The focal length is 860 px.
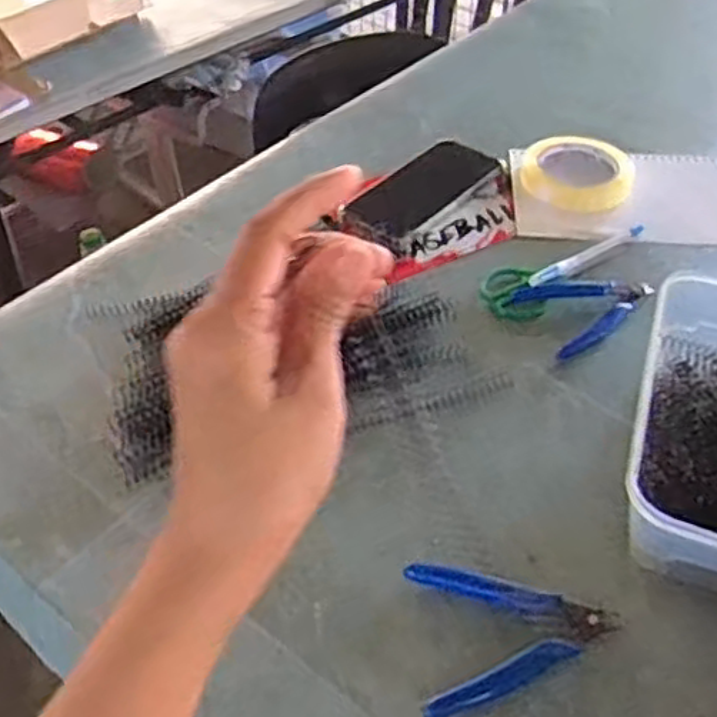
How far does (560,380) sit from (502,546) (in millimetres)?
151

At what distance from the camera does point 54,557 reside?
1.841 feet

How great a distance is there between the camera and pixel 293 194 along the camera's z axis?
282 millimetres

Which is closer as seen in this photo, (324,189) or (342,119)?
(324,189)

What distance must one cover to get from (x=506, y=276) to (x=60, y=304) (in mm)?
373

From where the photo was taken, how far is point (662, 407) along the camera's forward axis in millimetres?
607

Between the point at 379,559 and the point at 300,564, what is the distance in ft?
0.158

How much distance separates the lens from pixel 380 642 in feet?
1.700

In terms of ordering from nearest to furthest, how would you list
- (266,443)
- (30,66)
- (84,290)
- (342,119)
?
(266,443), (84,290), (342,119), (30,66)

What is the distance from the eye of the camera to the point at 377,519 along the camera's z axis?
1.877ft

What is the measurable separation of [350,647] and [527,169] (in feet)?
1.663

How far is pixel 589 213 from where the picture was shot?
80.9 centimetres

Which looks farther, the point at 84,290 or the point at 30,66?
the point at 30,66

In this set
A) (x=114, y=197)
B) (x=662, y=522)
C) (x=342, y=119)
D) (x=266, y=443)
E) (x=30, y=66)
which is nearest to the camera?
(x=266, y=443)

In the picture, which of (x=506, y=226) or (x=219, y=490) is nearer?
(x=219, y=490)

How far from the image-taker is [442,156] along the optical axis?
845mm

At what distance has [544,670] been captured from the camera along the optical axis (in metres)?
0.503

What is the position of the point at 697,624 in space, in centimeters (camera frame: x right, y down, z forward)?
(19.7, 15.2, 51.8)

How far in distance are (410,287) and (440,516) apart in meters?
0.204

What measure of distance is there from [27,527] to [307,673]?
0.208m

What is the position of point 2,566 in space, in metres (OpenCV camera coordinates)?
(-0.220, 0.126, 0.562)

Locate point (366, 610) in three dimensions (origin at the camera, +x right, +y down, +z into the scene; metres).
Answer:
(0.005, 0.146, 0.530)

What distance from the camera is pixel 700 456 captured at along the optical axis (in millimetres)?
563
